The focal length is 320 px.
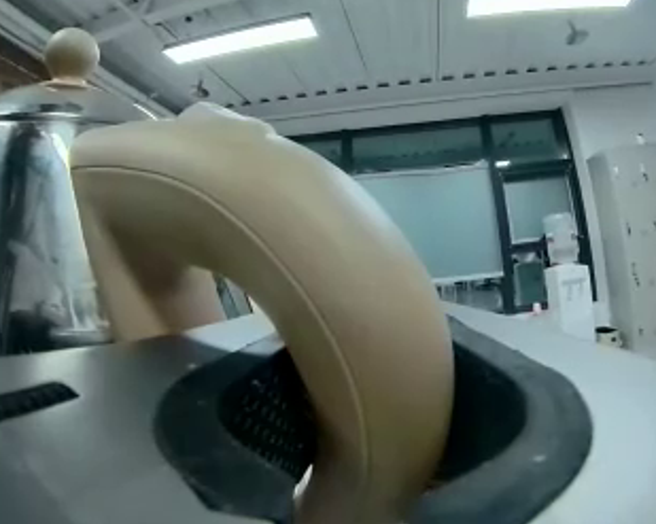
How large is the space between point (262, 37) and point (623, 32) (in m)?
3.245

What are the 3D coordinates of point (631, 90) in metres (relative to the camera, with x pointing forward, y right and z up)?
(2.281, 3.363, 1.638)

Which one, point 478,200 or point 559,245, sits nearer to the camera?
point 559,245

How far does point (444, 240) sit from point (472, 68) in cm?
185.2

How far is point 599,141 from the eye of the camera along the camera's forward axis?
8.152ft

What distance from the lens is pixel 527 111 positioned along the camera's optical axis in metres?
2.946

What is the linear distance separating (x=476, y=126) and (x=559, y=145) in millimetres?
993

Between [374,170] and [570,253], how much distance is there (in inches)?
86.58

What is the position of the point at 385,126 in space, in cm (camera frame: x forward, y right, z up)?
(350.2, 65.7, 156.4)

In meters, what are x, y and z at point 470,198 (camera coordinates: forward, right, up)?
(3.235, 1.524, 0.625)

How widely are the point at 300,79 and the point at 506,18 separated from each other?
2.099 m

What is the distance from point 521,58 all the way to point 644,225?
6.459 ft

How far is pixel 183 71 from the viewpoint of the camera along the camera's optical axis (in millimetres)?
2789

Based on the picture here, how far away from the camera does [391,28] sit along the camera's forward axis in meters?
2.093

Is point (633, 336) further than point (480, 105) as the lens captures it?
No

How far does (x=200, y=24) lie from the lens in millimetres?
2076

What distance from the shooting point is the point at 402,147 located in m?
3.460

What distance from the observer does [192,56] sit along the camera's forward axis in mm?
1979

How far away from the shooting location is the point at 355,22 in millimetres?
2041

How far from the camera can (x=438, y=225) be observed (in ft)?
10.999

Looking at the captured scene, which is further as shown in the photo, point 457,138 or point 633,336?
point 457,138
